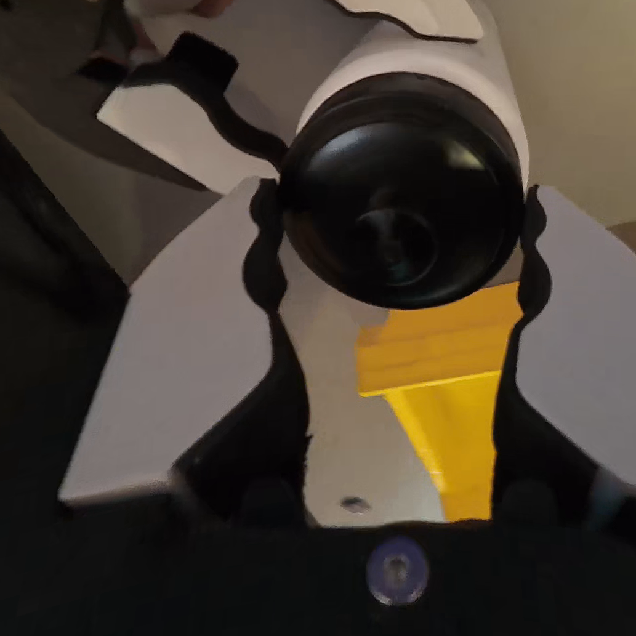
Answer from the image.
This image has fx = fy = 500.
* **farther from camera (point <438, 433> vs point <83, 391>):** point <438, 433>
* **est. distance point <481, 213> to point <83, 391> (meters):** 0.087
* **sensor-to-point <267, 294> distance (meters):** 0.100
* **point <481, 213> depth (meters):** 0.114
* **proximity winner point <112, 234> vs point <548, 194>:** point <548, 194>
* **point <591, 562> distance from viewpoint (meters):** 0.051
* **line length point <267, 294> to point <548, 194> (meters):** 0.068
* **distance between point <438, 433> and point <112, 234> (meters):** 0.334
